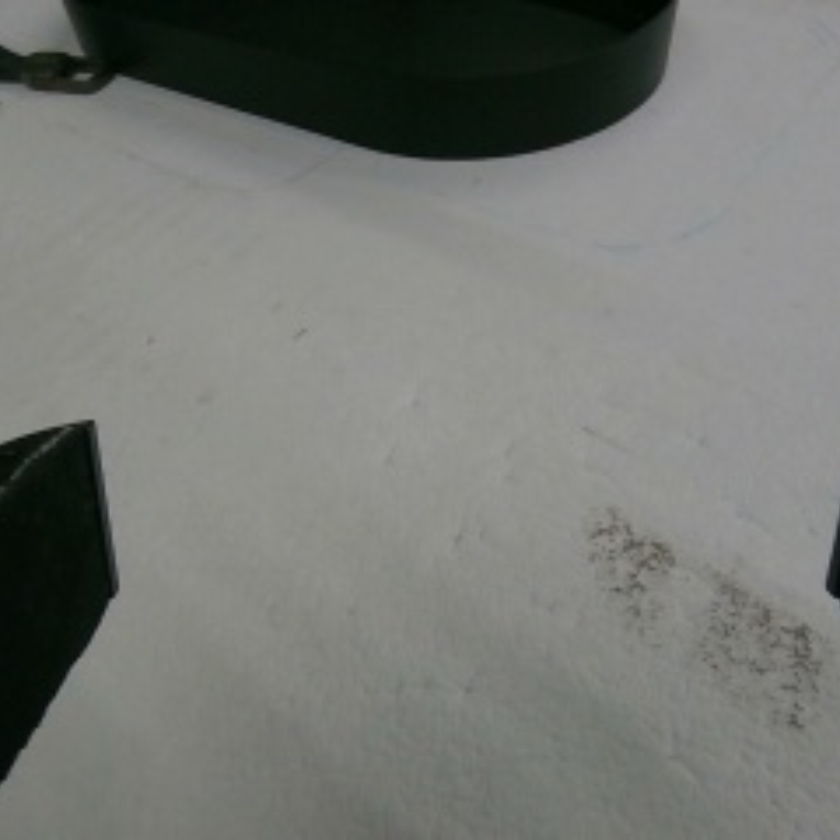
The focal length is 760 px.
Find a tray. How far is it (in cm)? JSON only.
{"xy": [383, 82], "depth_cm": 25.5}
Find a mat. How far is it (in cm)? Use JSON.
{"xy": [712, 614], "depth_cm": 14.8}
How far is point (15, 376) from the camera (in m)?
0.22
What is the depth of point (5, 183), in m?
0.29
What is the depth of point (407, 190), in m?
0.26
